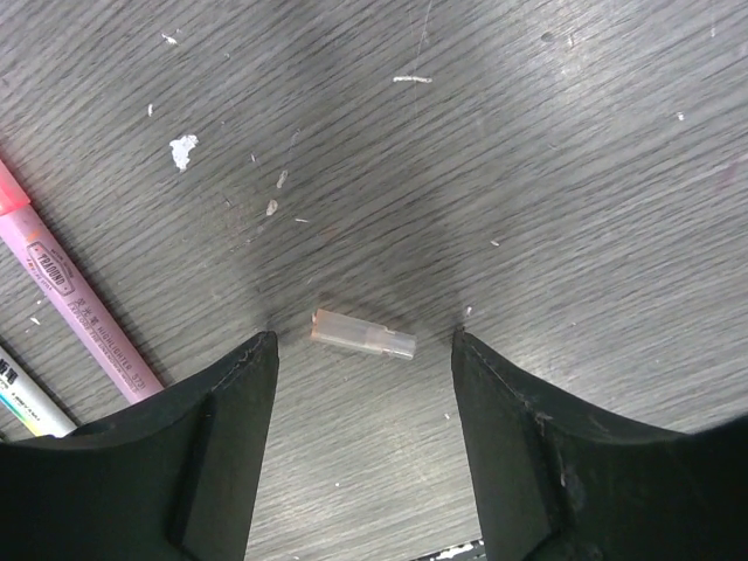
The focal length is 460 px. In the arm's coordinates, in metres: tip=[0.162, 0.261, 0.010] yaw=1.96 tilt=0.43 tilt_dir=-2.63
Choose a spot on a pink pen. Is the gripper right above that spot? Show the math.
Pink pen: at (25, 233)
Going straight down, the gripper lands at: (361, 339)
Offset right in the image ≈ -0.094 m
Offset up in the image ≈ 0.039 m
Image right, in the arm's axes = (cos(yaw), sin(yaw)) = (cos(1.96), sin(1.96)) = (-0.379, 0.925)
Image up, in the arm's axes = (-sin(yaw), cos(yaw)) = (-0.925, -0.379)
Move = offset right × image right + offset up × image up = -0.094 × (-0.379, 0.925) + 0.039 × (-0.925, -0.379) = (0.000, -0.102) m
New position = tip + move = (0.162, 0.261) + (0.000, -0.102) = (0.162, 0.159) m
Distance to move = √(0.000² + (-0.102)²) = 0.102 m
Lined up (within 0.02 m)? 0.102 ≥ 0.02, so no
